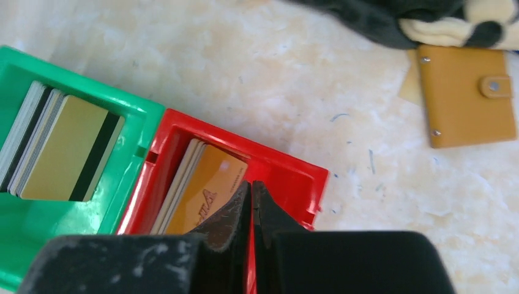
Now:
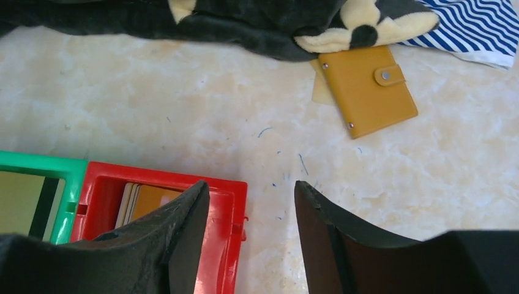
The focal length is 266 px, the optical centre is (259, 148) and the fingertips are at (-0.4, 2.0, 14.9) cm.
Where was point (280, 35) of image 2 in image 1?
[385, 13]
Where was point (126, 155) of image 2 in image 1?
[190, 108]
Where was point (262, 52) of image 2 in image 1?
[358, 29]
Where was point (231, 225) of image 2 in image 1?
[306, 212]
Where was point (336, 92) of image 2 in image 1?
[428, 91]
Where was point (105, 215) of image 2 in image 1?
[166, 166]
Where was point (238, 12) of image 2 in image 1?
out of view
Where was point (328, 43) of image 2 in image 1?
[440, 34]
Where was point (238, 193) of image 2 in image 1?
[319, 180]
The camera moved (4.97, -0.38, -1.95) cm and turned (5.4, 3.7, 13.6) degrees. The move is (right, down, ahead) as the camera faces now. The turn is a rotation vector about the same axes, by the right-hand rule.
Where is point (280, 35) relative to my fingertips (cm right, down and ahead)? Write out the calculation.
Match in image 1: (385, 13)
Lens distortion: small
Without the rotation = (385, 13) rotated by (-5.4, -3.7, -13.6) degrees = (330, 24)
Parallax in x = 330 - 280 = 50 px
Pixels from centre = 330 - 259 = 71 px
Depth = (focal length × move right - pixels from centre × move ahead) / parallax = (266 × 4.97 - 71 × (-1.95)) / 50 = (1322.02 - (-138.45)) / 50 = 1460.47 / 50 = 29.2 cm
Right of the camera = (x - centre x) × depth / focal length = (280 - 259) × 29.2 / 266 = 2.3 cm
Down from the camera = (y - centre y) × depth / focal length = (35 - 148) × 29.2 / 266 = -12.4 cm
Offset = (right, down, depth) - fingertips = (2.3, -12.4, 29.2) - (-0.4, 2.0, 14.9) = (2.7, -14.4, 14.3) cm
Between the fingers? no
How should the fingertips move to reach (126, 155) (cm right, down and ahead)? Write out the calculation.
Match in image 1: (190, 108)
Lens distortion: small
Without the rotation = (190, 108) rotated by (-5.4, -3.7, -13.6) degrees = (167, 152)
Parallax in x = 167 - 126 = 41 px
Pixels from centre = 167 - 259 = -92 px
Depth = (focal length × move right - pixels from centre × move ahead) / parallax = (266 × 4.97 - (-92) × (-1.95)) / 41 = (1322.02 - 179.4) / 41 = 1142.62 / 41 = 27.9 cm
Right of the camera = (x - centre x) × depth / focal length = (126 - 259) × 27.9 / 266 = -13.9 cm
Down from the camera = (y - centre y) × depth / focal length = (155 - 148) × 27.9 / 266 = 0.7 cm
Offset = (right, down, depth) - fingertips = (-13.9, 0.7, 27.9) - (-0.4, 2.0, 14.9) = (-13.5, -1.3, 13.0) cm
Between the fingers? no
